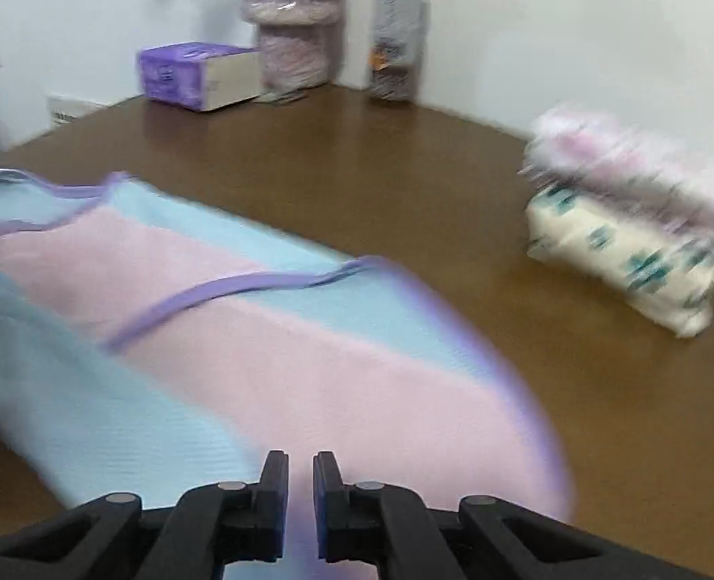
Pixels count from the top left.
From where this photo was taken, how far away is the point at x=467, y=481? About 21.1 cm.
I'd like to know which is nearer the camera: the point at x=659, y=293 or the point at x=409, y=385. It looks like the point at x=409, y=385 is nearer.
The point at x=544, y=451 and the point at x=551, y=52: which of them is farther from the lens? The point at x=551, y=52 is farther.
